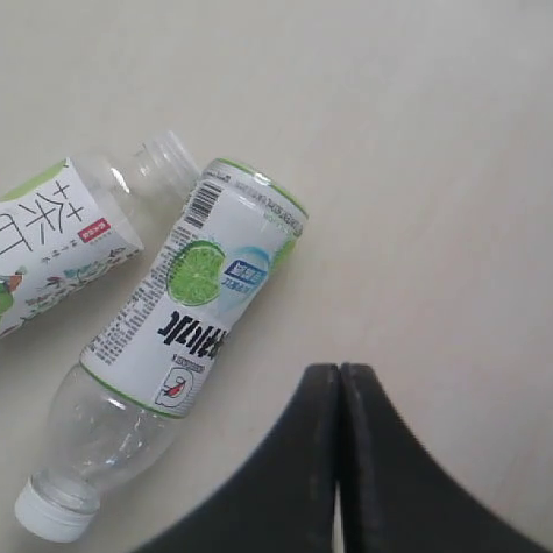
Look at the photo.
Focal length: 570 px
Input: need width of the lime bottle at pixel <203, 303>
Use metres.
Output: 0.061
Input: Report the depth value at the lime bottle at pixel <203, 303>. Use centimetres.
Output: 31.0
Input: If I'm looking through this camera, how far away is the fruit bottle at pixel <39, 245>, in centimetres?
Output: 31.2
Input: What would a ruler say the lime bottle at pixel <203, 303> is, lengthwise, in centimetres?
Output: 22.0
